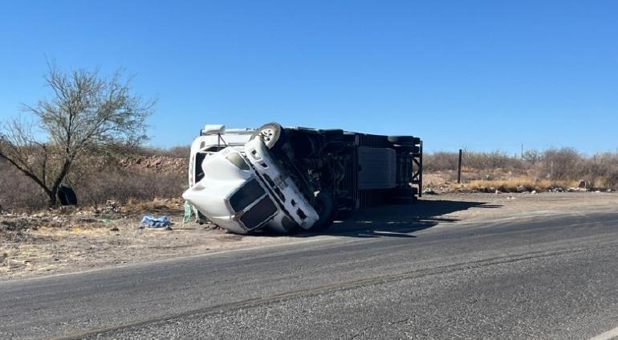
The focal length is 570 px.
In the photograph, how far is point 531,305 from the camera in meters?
6.75

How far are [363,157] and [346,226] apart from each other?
5.97 m

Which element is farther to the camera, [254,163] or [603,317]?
[254,163]

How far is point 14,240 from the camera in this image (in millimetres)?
13125

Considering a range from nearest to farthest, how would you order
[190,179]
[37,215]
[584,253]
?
[584,253] → [190,179] → [37,215]

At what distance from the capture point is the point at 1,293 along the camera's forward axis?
7.85m

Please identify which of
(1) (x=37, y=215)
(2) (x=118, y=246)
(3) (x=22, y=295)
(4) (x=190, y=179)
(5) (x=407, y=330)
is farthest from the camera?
(1) (x=37, y=215)

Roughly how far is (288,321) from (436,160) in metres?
60.7

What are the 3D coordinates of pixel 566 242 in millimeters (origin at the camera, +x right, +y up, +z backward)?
(5459, -1533, -12094)

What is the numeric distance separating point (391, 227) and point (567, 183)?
28.3m

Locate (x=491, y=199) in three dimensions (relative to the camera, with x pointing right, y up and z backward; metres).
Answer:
(8.72, -1.42, -27.22)

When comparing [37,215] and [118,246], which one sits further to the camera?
[37,215]

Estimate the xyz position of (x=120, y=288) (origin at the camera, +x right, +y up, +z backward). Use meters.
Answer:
(-2.64, -1.66, -7.98)

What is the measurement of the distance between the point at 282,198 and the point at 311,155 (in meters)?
3.78

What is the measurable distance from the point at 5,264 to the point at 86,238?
3.45m

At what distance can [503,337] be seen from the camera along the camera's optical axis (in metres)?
5.52

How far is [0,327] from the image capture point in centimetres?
603

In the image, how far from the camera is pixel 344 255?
1069 centimetres

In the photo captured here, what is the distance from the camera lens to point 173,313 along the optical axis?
255 inches

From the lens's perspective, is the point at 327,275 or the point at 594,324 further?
the point at 327,275

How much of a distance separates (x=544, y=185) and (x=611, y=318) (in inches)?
1263

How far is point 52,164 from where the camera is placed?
21891mm

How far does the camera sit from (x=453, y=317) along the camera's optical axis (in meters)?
6.20
